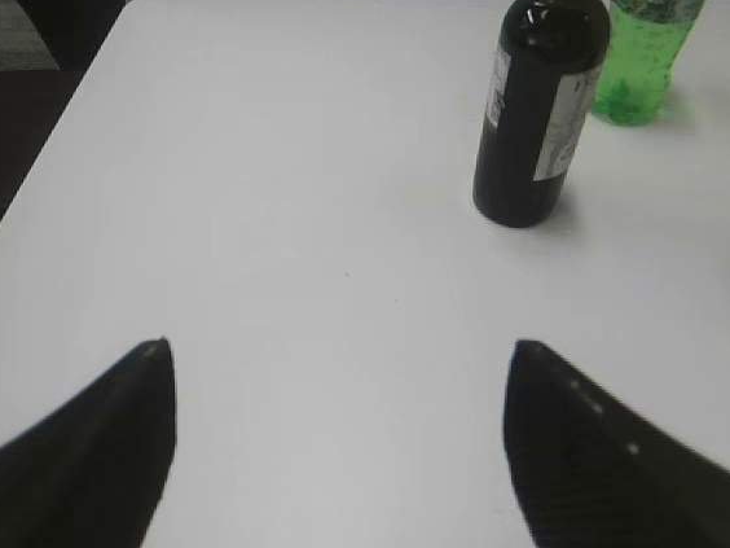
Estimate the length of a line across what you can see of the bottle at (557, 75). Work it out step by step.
Physical size ≈ 5.5 cm
Edges: (496, 59), (594, 85)
Size in the image = √((594 - 496)² + (85 - 59)²) = 101 px
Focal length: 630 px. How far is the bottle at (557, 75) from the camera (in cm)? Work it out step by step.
Distance = focal length × physical size / size in the image = 630 × 5.5 / 101 = 34.3 cm
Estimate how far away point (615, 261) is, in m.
0.41
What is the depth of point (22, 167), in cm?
72.3
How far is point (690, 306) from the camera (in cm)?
38.5
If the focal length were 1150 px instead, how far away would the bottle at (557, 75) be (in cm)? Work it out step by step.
Distance = focal length × physical size / size in the image = 1150 × 5.5 / 101 = 62.6 cm
